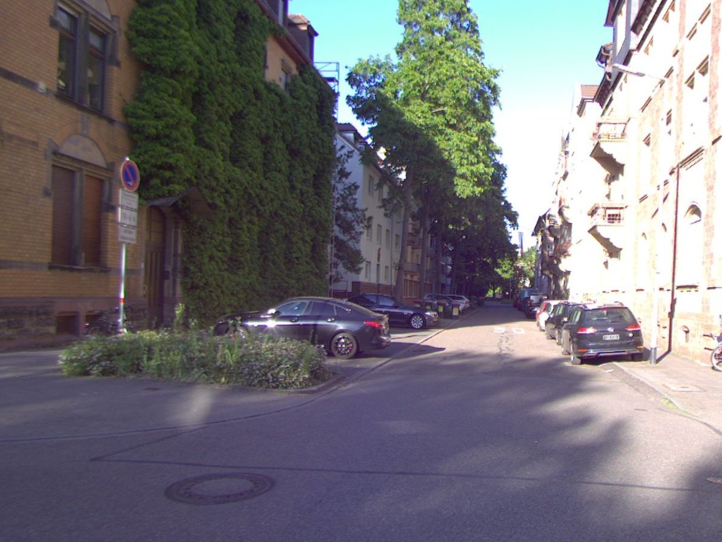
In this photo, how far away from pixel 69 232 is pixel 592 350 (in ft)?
42.7

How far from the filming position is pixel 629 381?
33.7 ft

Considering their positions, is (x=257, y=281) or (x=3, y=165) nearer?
(x=3, y=165)

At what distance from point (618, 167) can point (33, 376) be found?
78.5 ft

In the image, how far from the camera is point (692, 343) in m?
13.7

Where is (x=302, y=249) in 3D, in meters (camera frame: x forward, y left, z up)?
(28.44, 2.62, 0.95)

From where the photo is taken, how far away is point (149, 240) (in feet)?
59.6

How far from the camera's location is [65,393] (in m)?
8.02

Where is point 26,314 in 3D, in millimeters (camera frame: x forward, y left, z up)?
(13216, 6696, -874)

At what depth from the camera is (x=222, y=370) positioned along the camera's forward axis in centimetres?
1012

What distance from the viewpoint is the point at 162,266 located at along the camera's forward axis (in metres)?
18.4

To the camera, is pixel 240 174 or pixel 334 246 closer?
pixel 240 174

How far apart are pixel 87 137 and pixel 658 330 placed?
1611 cm

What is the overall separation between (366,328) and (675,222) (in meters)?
9.39

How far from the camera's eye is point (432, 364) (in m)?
12.4

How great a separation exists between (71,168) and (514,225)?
194 feet

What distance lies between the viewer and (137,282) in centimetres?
1761

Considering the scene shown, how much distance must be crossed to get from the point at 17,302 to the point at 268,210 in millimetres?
12911

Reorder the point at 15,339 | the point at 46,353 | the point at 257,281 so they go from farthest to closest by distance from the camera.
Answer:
the point at 257,281
the point at 15,339
the point at 46,353

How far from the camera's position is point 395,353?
1461 cm

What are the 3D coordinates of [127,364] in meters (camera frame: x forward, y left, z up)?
(10.42, 3.78, -1.49)

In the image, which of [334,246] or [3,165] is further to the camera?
[334,246]

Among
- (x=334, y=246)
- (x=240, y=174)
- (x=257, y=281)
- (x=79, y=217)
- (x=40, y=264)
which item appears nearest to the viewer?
(x=40, y=264)
